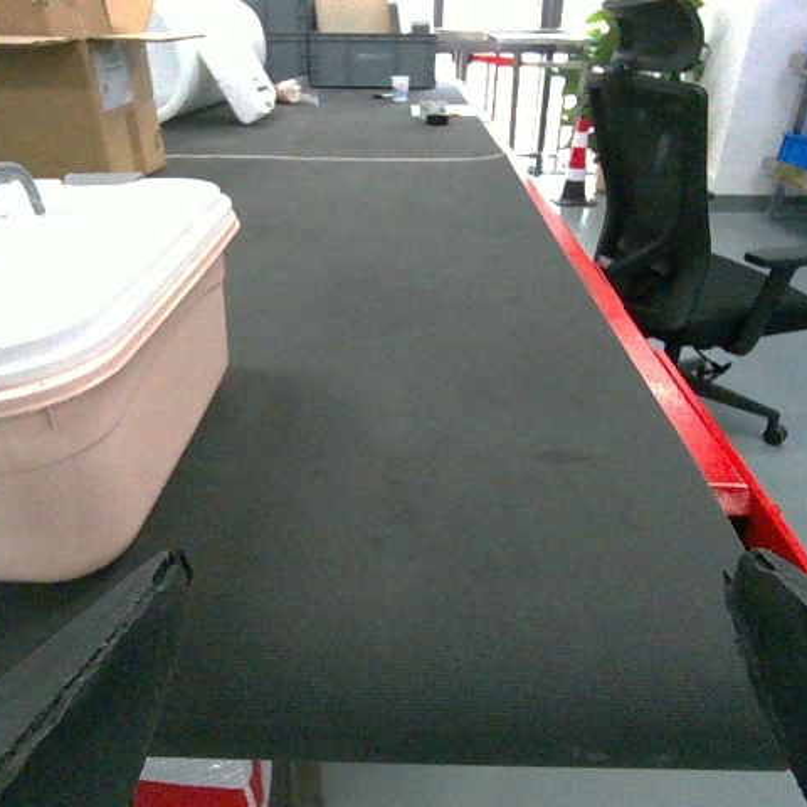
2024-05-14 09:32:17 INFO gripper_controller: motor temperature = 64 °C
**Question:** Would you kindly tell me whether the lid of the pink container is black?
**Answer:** No, the lid is white.

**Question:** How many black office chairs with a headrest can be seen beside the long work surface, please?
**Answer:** There is one black office chair.

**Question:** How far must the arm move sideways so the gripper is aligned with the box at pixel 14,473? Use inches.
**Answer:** Probably 7.5 in to the left.

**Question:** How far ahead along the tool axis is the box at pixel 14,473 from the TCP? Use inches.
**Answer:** Around 7.3 in forward.

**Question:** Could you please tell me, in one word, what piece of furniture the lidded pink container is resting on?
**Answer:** Table

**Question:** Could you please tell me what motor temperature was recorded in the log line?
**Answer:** 64 °C

